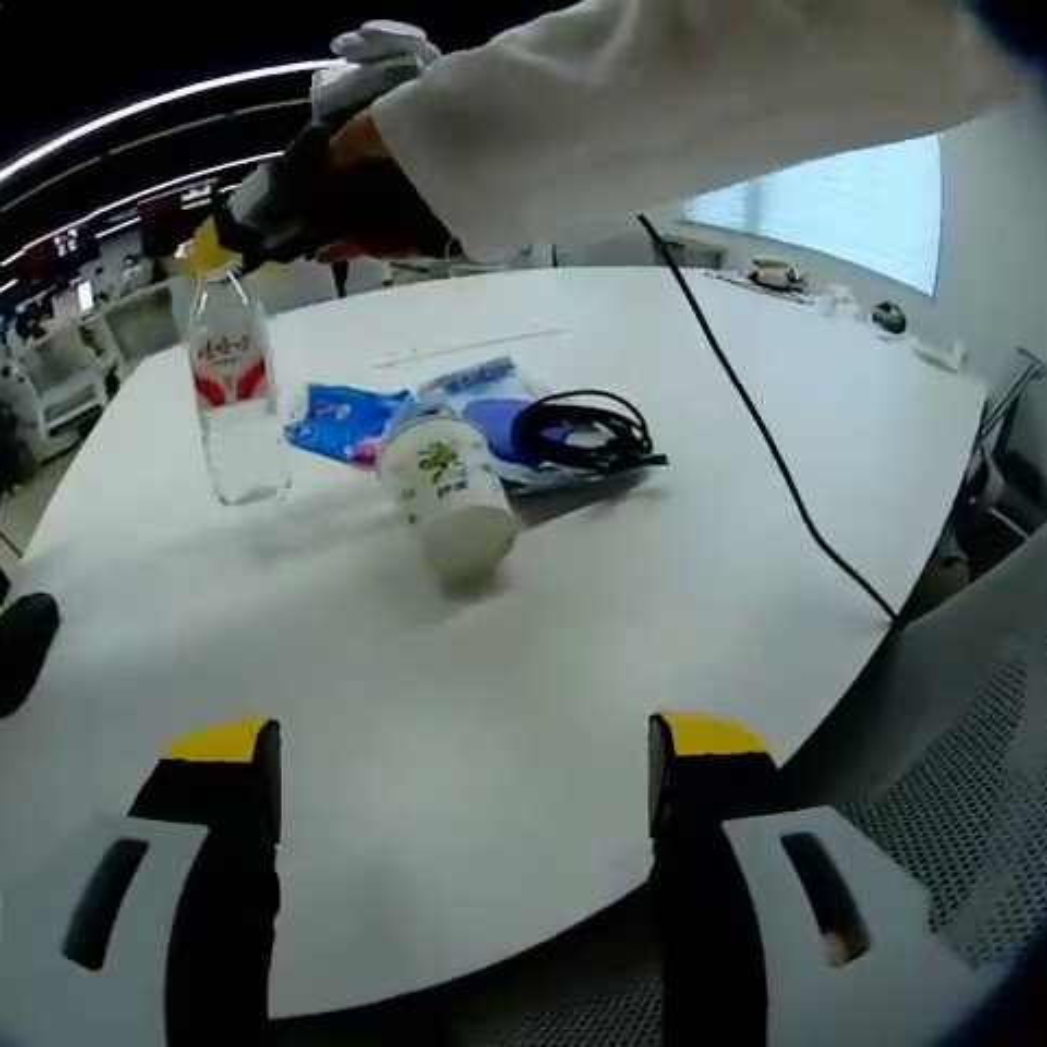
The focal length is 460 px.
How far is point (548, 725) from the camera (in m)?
0.187
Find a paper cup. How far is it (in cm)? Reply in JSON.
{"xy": [435, 463], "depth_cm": 25.2}
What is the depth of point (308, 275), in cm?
106.3
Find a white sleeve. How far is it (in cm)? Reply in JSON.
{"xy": [522, 158], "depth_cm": 13.7}
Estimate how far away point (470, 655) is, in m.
0.220
